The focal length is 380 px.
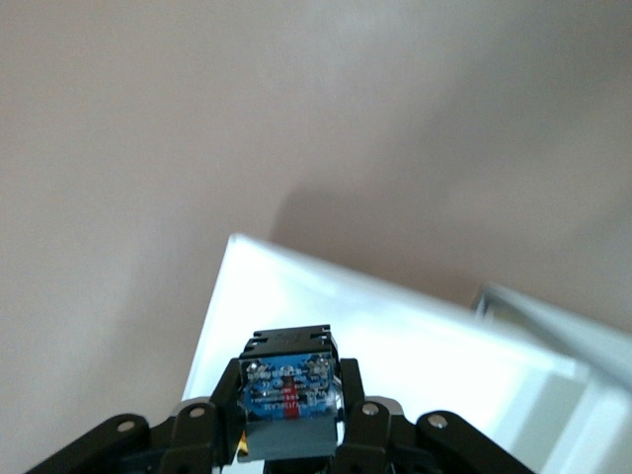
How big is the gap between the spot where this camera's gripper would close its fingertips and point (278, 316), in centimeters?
12.3

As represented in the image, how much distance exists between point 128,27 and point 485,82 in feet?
0.987

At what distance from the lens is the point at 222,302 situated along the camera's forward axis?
0.285m

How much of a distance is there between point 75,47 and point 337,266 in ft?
0.943

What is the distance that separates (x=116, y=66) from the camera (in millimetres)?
316

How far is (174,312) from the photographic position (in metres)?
0.355

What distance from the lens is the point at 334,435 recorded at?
0.133m

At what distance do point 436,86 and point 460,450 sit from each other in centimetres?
29.9

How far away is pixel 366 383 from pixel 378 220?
0.139 m

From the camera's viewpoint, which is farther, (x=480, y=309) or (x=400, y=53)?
(x=480, y=309)

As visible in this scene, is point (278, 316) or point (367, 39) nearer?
point (278, 316)

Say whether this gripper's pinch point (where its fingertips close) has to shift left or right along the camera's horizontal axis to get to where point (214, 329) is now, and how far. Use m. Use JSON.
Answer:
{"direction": "left", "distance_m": 0.068}

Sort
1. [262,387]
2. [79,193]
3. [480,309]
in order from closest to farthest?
[262,387] → [79,193] → [480,309]

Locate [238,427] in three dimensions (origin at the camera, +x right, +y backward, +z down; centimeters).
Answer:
(-2.9, -13.6, 6.8)

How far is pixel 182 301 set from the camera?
0.353 meters

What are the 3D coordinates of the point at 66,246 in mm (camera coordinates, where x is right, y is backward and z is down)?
(-227, -342, 7)

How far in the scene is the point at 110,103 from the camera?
0.321 meters

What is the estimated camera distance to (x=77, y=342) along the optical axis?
1.179 ft

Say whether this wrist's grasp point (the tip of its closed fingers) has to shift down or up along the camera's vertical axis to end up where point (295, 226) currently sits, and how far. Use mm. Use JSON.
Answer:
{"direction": "up", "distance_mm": 70}

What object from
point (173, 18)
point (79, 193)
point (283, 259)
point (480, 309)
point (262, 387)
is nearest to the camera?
point (262, 387)

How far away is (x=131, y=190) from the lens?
1.097ft

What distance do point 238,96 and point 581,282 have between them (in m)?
0.358

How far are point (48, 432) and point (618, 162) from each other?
596 millimetres

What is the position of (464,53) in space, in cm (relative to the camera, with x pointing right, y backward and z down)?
(12.3, -31.9, -15.5)

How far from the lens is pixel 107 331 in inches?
14.08

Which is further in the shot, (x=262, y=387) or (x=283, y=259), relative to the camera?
(x=283, y=259)

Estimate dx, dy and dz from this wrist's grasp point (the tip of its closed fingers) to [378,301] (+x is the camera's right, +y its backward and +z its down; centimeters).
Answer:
(5.6, -12.2, -1.3)
